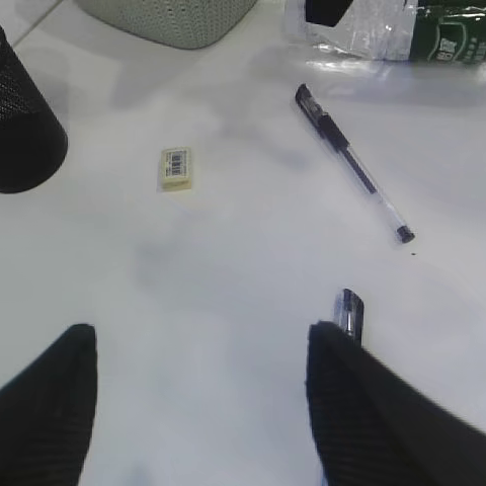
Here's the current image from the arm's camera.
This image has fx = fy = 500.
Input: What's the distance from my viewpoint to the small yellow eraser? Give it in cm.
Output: About 37.9 cm.
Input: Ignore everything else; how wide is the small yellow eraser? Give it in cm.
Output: About 2.3 cm.
